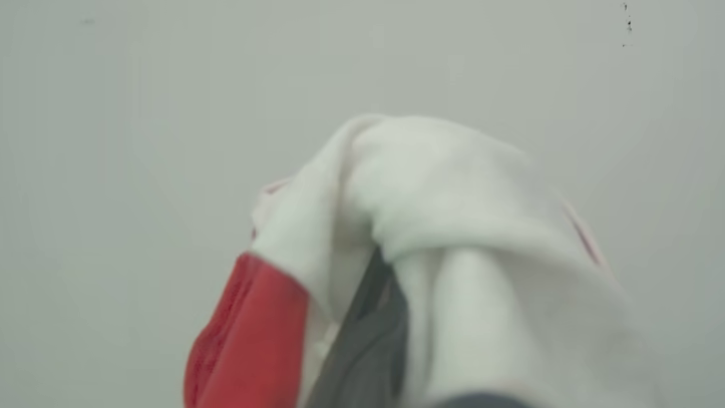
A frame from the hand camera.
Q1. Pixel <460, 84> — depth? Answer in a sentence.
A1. It's about 0.438 metres away.

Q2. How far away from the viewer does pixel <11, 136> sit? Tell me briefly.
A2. Around 0.509 metres.

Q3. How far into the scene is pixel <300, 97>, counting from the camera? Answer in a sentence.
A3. That's 0.462 metres.

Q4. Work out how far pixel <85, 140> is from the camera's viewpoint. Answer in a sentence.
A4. It's 0.500 metres away.

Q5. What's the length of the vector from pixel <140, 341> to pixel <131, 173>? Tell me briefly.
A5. ~0.167 metres

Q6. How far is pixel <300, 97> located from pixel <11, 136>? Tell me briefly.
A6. 0.280 metres

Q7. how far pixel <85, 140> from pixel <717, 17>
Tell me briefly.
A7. Best guess: 0.591 metres.

